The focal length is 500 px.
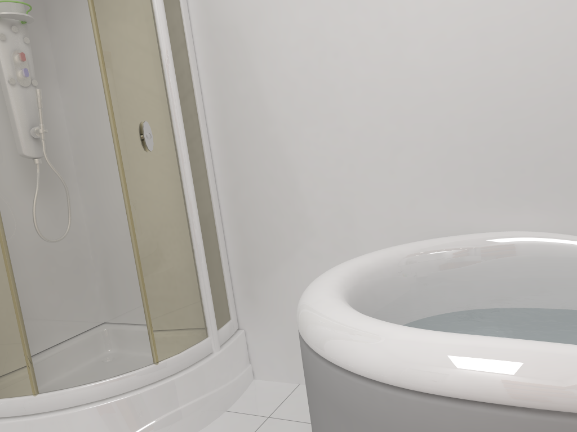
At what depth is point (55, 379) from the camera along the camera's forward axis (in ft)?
7.56

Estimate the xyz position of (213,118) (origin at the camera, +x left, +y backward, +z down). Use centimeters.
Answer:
(32, -213, -42)

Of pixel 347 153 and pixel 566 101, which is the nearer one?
pixel 566 101

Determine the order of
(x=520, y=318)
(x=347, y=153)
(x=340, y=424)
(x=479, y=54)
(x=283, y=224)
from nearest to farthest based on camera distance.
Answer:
(x=340, y=424) → (x=520, y=318) → (x=479, y=54) → (x=347, y=153) → (x=283, y=224)

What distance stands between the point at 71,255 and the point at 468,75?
78.7 inches

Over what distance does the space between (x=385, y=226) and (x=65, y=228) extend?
1.60 meters

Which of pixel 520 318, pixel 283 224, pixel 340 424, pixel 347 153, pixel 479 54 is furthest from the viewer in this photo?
pixel 283 224

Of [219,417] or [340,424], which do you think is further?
[219,417]

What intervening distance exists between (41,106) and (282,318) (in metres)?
1.36

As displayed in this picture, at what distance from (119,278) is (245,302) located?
0.75 meters

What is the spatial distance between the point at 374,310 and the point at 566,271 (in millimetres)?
580

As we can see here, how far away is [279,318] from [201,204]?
0.59 metres

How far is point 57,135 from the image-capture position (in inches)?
97.4

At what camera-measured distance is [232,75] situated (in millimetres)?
2047

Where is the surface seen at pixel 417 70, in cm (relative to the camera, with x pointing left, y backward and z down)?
(-44, -171, -50)

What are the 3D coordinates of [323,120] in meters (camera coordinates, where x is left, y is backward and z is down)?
(-0.13, -1.90, -0.37)

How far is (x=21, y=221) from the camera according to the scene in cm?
228

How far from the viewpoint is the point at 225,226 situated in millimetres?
2199

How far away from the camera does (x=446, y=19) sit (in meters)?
1.64

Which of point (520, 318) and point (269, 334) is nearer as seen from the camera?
point (520, 318)

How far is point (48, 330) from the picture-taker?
2364mm

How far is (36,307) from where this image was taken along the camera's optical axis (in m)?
2.32

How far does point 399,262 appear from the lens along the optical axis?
1.52m
